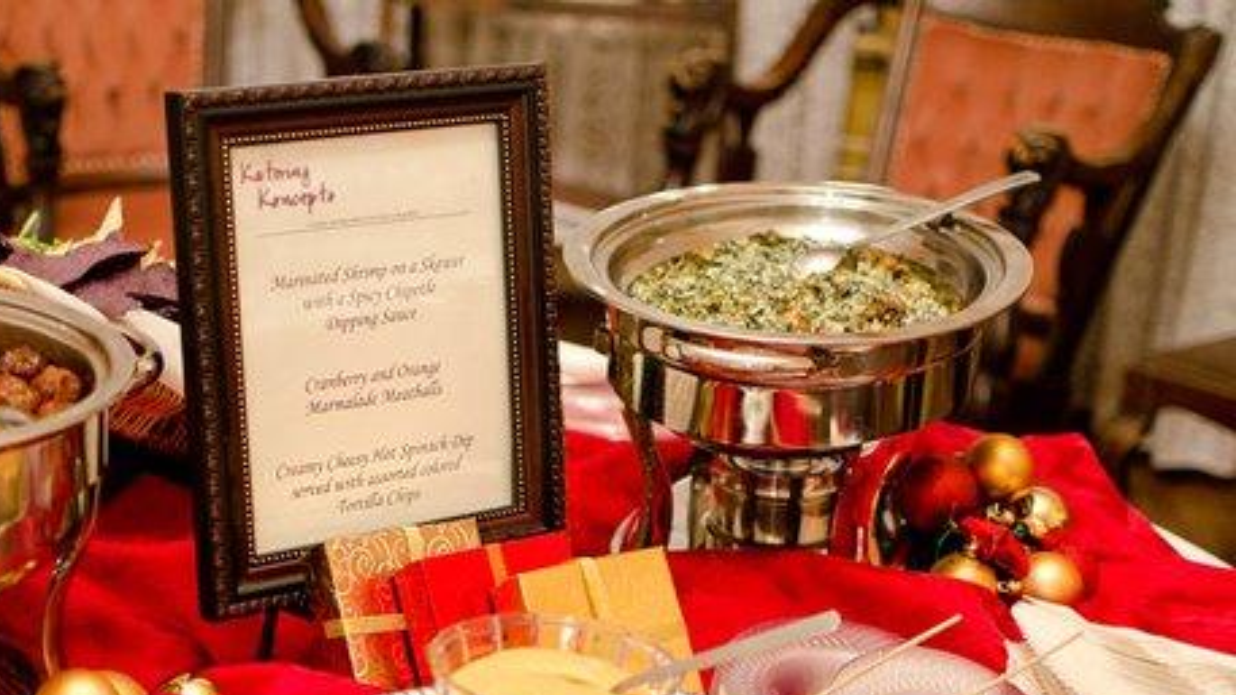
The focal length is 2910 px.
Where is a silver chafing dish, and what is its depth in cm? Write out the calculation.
Position in the image: (772, 374)
Edge pixels: (626, 401), (1031, 277)
Size in the image = √((1031 - 626)² + (401 - 277)²) = 424 px
Physical size ≈ 27.2 cm
Distance from the camera = focal length · physical size / size in the image = 2910 · 27.2 / 424 = 186.7 cm
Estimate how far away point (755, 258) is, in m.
1.98
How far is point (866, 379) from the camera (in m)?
1.82
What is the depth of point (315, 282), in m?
1.76
